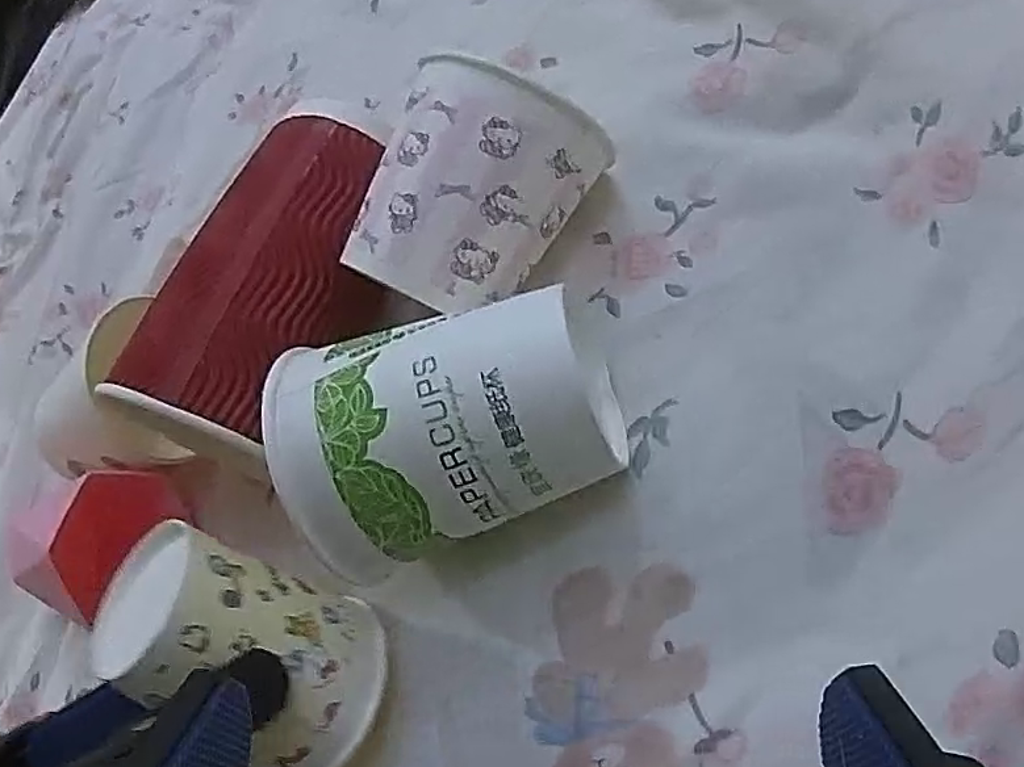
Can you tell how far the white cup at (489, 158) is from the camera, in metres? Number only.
0.217

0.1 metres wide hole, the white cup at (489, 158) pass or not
Yes.

